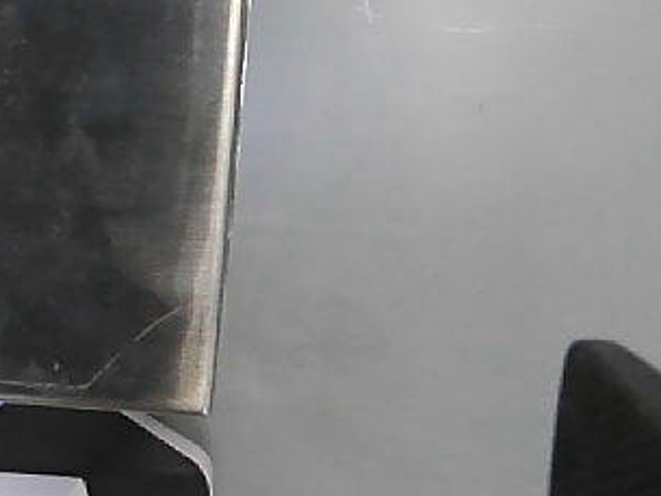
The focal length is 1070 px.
Operator: I need the actual distance from point (x=458, y=358) to point (x=404, y=297), not the on-screen one. (Unit: centimetres) No need to be exact. Reply in plain English.
Robot: The 3D distance between point (x=458, y=358) and point (x=404, y=297) comes to 8 cm.
Operator: Determine whether point (x=404, y=297) is positioned at a distance of less than 80 cm from the camera.
Robot: No
Operator: Depth order question: does point (x=317, y=61) come after point (x=72, y=271) going away from the camera?
Robot: Yes
Operator: Give me the depth of point (x=458, y=358). (Unit: centimetres) No need to be exact. Reply in plain English.
Robot: The depth of point (x=458, y=358) is 113 cm.
Operator: Checking: how far is point (x=402, y=471) from my camera right now, in centimetres? No need to be exact. Reply in plain English.
Robot: From the viewpoint of this photo, point (x=402, y=471) is 113 cm away.
